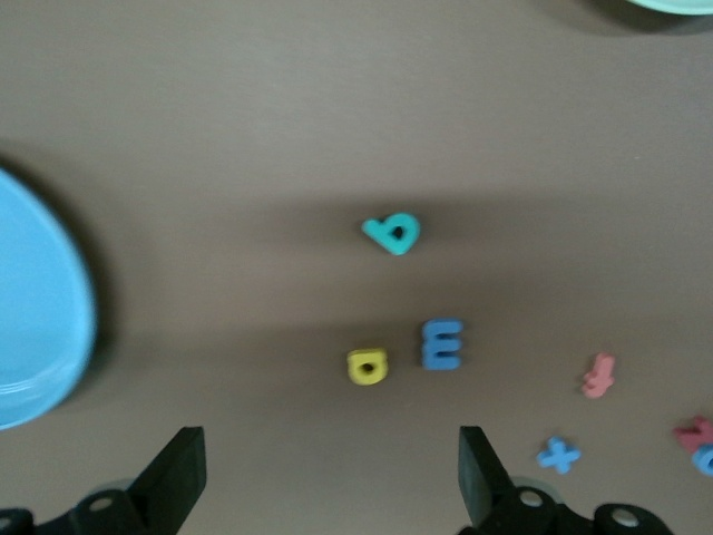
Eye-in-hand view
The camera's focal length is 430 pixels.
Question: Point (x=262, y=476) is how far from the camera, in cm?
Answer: 33.7 cm

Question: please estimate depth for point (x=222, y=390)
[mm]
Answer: 315 mm

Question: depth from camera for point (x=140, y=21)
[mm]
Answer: 246 mm

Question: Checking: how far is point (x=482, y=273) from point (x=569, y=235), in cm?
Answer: 6.2 cm

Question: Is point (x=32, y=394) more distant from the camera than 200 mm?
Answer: yes

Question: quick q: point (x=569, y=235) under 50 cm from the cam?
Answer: yes

